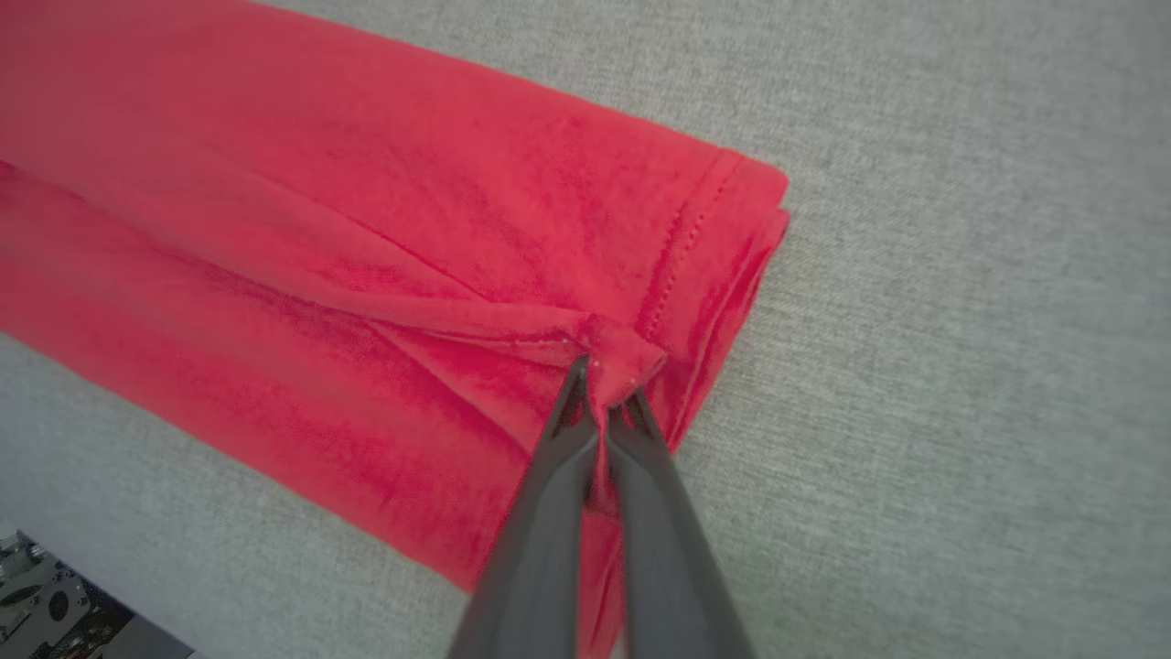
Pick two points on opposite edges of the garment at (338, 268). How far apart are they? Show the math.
Physical size ~ 13.2 cm
Edge pixels: (267, 473), (416, 48)
Size in pixels = sqrt((416 - 267)**2 + (473 - 48)**2) = 450 px
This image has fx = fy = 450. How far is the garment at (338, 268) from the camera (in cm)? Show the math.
Depth = focal length * physical size / size in pixels = 450 * 13.2 / 450 = 13.2 cm
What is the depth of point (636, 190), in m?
0.108
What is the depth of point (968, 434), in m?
0.103
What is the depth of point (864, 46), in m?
0.120
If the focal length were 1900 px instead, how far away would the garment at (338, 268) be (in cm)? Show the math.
Depth = focal length * physical size / size in pixels = 1900 * 13.2 / 450 = 55.7 cm
